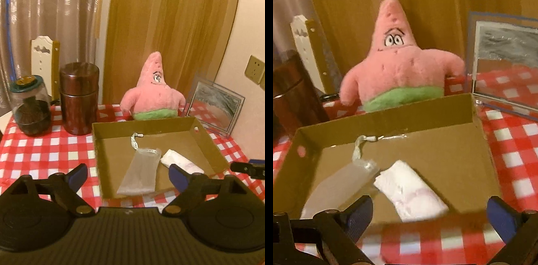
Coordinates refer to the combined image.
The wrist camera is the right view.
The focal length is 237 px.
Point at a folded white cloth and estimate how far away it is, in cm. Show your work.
Pixel: (412, 190)
Endpoints: (395, 209), (424, 182)
Size in pixels = sqrt((424 - 395)**2 + (209 - 182)**2) = 40 px
Actual size ~ 5.5 cm
Distance from the camera = focal length * actual size / size in pixels = 237 * 5.5 / 40 = 32.6 cm
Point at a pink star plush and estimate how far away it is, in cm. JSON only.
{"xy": [396, 67], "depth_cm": 37.5}
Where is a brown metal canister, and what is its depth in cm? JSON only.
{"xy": [289, 89], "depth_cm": 39.4}
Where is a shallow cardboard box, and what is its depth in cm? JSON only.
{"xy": [456, 108], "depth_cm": 39.8}
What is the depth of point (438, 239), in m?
0.283
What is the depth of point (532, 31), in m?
0.325
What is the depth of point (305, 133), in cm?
41.8
